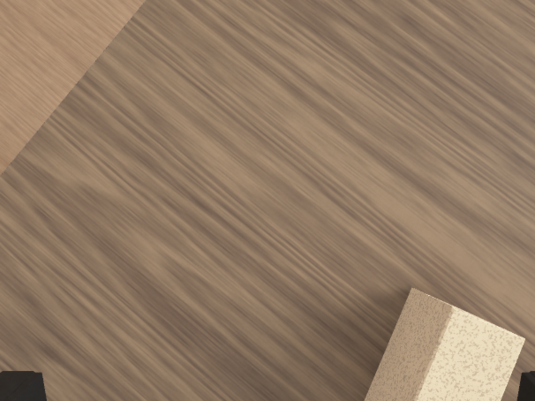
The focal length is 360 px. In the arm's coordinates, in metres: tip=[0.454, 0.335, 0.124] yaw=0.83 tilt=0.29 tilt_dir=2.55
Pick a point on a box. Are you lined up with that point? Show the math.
Box: at (440, 366)
Where the gripper would land: (291, 301)
Gap right in the picture ≈ 0.060 m
Gap up in the picture ≈ -0.015 m
Picture right, in the arm's axes = (cos(yaw), sin(yaw)) = (cos(0.83), sin(0.83)) = (0.675, 0.738)
Picture up, in the arm's axes = (-sin(yaw), cos(yaw)) = (-0.738, 0.675)
Move = gap right × picture right + gap up × picture up = 0.060 × (0.675, 0.738) + (-0.015) × (-0.738, 0.675) = (0.052, 0.034) m
New position = tip + move = (0.454, 0.335) + (0.052, 0.034) = (0.506, 0.369) m
Length of the move = √(0.052² + 0.034²) = 0.062 m
Lined up (within 0.02 m)? 0.062 ≥ 0.02, so no
